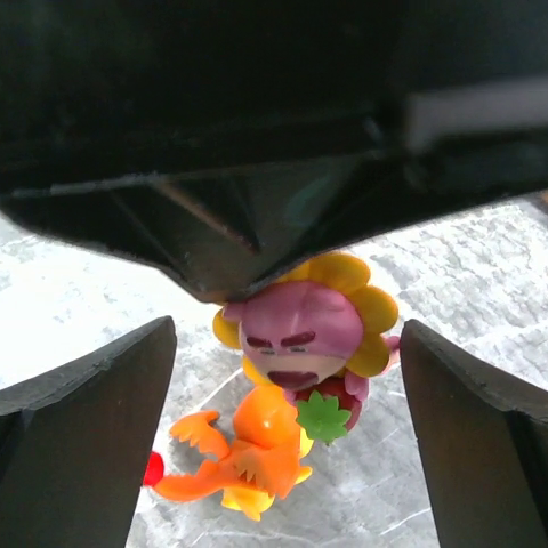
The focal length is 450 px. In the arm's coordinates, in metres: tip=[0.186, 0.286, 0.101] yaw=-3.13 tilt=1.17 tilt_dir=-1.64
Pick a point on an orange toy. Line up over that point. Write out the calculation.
Orange toy: pixel (257, 468)
Spot straight below the gripper: (283, 327)
Error right in the image ≈ -0.004 m
Error up in the image ≈ -0.049 m
Image right, in the arm's axes = (cos(yaw), sin(yaw)) = (cos(-3.13), sin(-3.13)) = (-1.000, -0.012)
Image up, in the arm's axes = (-sin(yaw), cos(yaw)) = (0.012, -1.000)
Move = error right × image right + error up × image up = -0.004 × (-1.000, -0.012) + (-0.049) × (0.012, -1.000) = (0.003, 0.049) m
New position = tip + move = (0.186, 0.286) + (0.003, 0.049) = (0.189, 0.335) m
Length of the move = √(0.003² + 0.049²) = 0.049 m
Lined up to begin with (within 0.02 m)? 0.049 ≥ 0.02, so no
